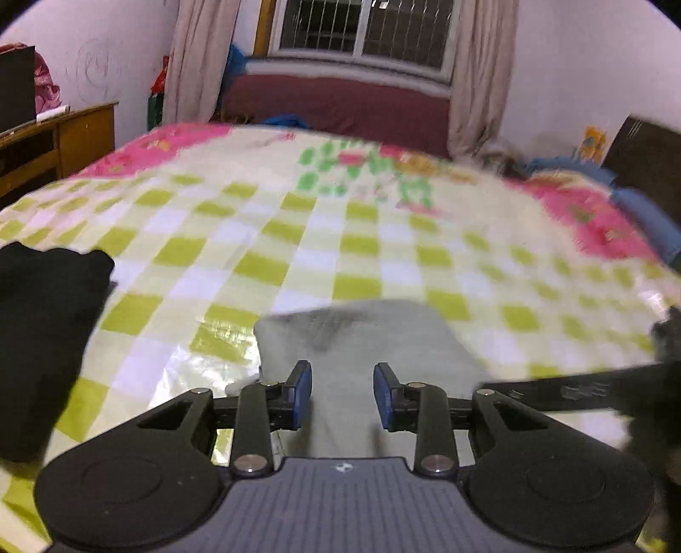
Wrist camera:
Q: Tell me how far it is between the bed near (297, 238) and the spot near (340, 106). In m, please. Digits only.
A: 1.757
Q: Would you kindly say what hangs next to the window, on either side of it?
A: Light-coloured curtains hang on either side of the window.
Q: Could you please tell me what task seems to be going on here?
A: Handling or folding cloth items
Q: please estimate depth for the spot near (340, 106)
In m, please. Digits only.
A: 1.784
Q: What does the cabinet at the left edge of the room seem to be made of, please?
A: The cabinet seems to be made of wood.
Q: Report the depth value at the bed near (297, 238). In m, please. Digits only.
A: 0.433
